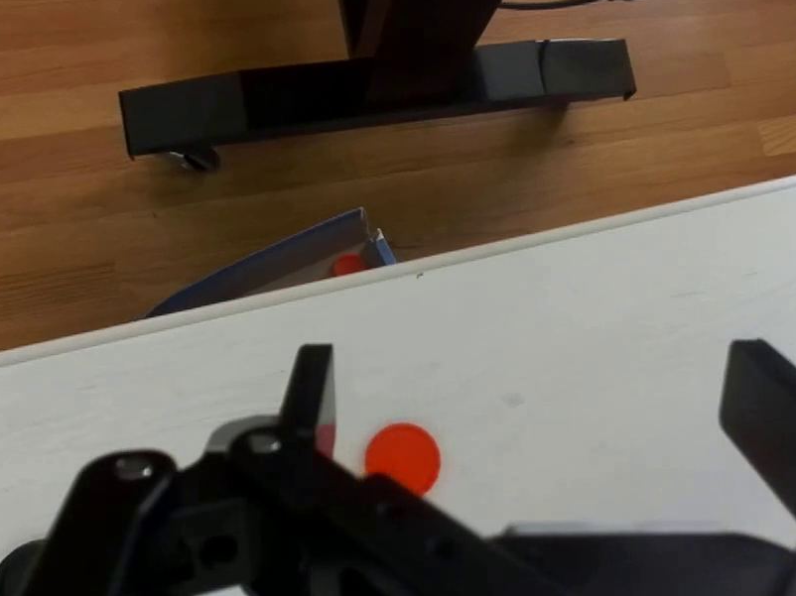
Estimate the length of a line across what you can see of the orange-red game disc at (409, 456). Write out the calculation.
Real span ≈ 3.2 cm
Edges: (370, 441), (439, 468)
Span in pixels = √((439 - 370)² + (468 - 441)²) = 74 px
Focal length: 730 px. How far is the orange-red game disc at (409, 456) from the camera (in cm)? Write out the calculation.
Depth = focal length · real span / span in pixels = 730 · 3.2 / 74 = 31.6 cm
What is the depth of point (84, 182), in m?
0.933
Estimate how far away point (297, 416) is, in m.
0.125
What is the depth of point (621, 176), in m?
1.048
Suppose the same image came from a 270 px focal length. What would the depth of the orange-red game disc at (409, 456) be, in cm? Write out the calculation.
Depth = focal length · real span / span in pixels = 270 · 3.2 / 74 = 11.7 cm
